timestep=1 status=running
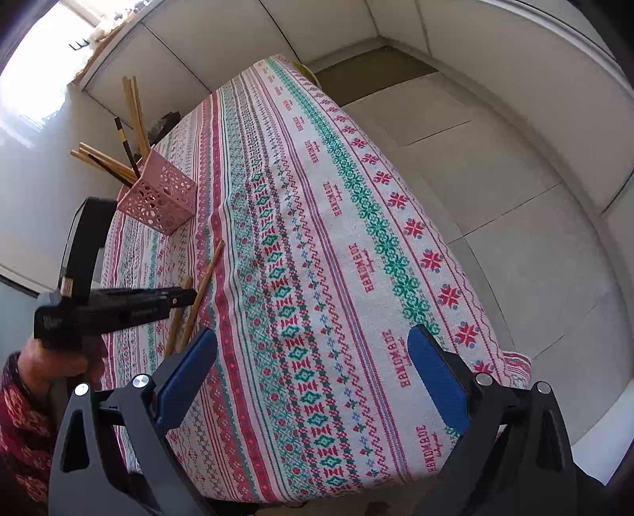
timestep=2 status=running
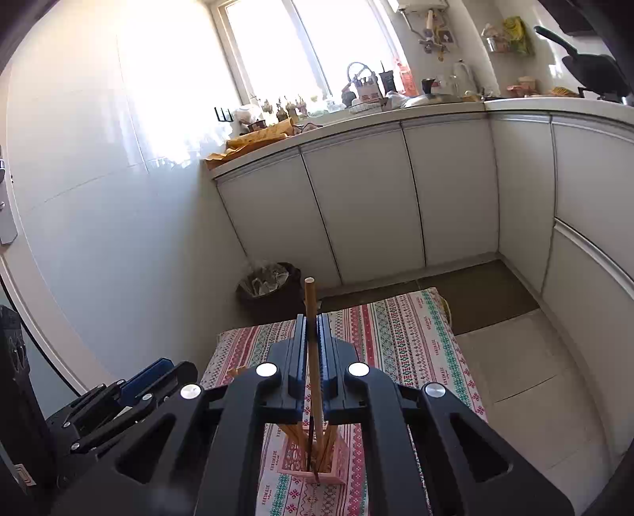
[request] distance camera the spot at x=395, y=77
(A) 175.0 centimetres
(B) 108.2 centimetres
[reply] B
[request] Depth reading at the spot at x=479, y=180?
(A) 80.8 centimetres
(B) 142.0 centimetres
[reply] A
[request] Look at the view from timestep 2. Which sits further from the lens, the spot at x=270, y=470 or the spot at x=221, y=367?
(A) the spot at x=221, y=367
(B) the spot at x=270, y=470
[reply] A
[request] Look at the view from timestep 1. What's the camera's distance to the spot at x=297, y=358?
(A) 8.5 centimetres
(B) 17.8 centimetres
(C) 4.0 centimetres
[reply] B
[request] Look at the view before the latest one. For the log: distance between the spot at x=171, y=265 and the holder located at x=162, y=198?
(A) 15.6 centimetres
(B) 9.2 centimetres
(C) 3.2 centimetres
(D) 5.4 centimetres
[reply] B
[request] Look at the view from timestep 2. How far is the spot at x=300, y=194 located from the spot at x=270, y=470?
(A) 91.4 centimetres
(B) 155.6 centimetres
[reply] A
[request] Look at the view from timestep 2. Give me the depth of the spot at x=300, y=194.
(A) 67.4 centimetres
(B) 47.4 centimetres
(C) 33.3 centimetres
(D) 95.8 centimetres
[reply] D
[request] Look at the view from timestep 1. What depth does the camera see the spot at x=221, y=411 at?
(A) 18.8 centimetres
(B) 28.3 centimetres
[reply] A
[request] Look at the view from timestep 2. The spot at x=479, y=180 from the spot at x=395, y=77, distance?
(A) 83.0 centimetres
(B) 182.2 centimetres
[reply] A
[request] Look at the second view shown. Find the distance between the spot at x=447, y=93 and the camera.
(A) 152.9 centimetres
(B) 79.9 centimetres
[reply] B
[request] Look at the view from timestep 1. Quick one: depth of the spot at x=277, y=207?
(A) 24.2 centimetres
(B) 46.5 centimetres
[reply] A
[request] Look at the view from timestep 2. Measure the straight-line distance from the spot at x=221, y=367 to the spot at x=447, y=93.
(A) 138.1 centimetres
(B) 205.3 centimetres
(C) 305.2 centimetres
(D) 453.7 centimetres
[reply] A
